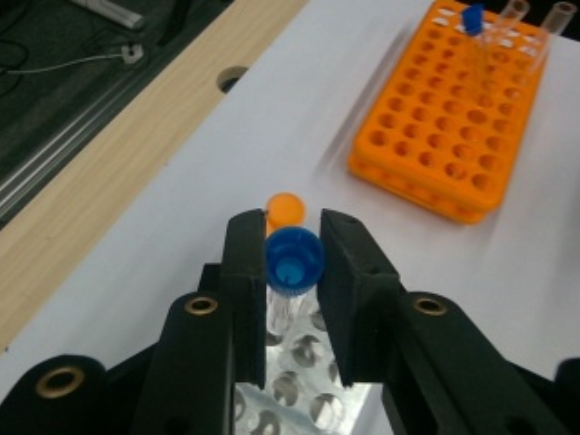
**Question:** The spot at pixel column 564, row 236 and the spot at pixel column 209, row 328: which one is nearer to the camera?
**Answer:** spot at pixel column 209, row 328

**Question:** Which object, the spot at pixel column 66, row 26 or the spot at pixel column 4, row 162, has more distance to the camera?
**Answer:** spot at pixel column 66, row 26

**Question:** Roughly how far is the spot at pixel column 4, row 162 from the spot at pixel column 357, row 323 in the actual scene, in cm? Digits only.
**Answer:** 138.9

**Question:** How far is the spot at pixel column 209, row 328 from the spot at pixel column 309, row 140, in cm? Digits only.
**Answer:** 34.5

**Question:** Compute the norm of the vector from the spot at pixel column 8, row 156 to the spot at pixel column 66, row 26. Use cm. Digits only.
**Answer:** 61.9

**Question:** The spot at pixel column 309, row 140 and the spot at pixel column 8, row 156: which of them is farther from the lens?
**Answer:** spot at pixel column 8, row 156

